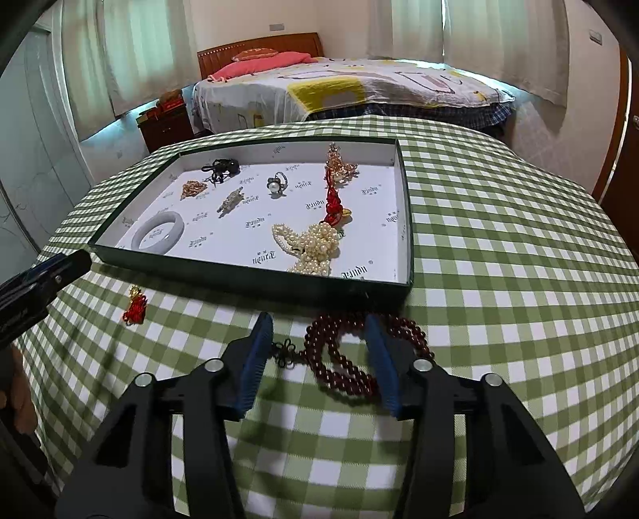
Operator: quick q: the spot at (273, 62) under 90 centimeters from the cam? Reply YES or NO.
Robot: NO
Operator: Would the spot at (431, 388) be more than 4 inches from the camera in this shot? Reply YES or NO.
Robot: NO
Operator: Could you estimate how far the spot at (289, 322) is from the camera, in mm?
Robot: about 154 millimeters
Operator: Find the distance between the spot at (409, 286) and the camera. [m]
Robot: about 0.125 meters
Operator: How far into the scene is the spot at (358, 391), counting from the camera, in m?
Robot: about 0.113 meters
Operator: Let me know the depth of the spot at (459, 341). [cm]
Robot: about 13.2 centimeters
